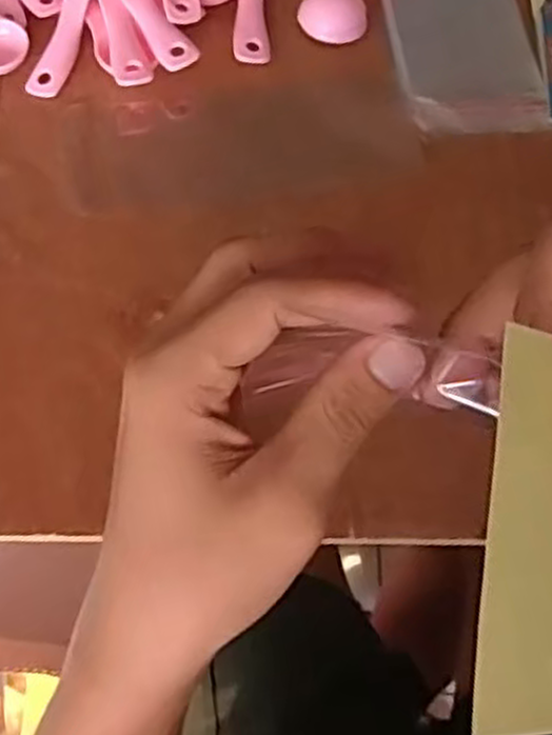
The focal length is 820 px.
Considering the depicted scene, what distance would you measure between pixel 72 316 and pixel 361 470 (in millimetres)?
141

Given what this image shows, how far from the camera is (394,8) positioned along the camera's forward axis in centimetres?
45.7

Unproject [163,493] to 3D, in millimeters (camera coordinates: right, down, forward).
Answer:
(-31, 33, 227)

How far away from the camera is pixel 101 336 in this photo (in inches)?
14.22

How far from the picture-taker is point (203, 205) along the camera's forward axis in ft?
1.264

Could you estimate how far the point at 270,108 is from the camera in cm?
41.5

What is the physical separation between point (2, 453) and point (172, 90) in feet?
0.672

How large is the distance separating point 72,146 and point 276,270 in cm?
19.6

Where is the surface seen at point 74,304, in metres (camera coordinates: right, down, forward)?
(-0.092, -0.029, 0.364)

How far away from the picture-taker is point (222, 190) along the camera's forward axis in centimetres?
38.9

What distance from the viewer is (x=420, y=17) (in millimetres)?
454

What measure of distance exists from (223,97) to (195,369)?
0.781 ft

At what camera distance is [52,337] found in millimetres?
357

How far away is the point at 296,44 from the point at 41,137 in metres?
0.149

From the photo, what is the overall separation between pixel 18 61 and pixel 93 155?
0.244 ft

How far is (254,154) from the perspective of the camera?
1.319ft

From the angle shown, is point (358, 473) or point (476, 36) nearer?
point (358, 473)

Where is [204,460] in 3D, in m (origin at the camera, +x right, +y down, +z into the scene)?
(-0.020, 0.024, 0.226)

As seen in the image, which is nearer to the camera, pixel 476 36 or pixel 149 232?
pixel 149 232

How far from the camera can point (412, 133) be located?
16.43 inches
